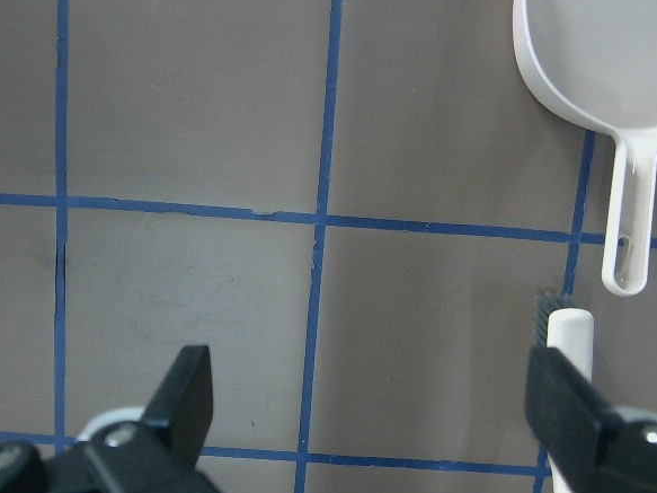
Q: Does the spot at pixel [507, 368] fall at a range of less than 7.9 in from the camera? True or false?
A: false
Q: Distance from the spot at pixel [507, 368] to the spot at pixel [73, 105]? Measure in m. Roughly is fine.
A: 0.47 m
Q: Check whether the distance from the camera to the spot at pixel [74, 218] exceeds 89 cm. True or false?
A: false
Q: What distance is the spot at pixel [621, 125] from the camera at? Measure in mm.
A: 482 mm
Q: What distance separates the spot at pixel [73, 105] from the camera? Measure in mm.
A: 465 mm
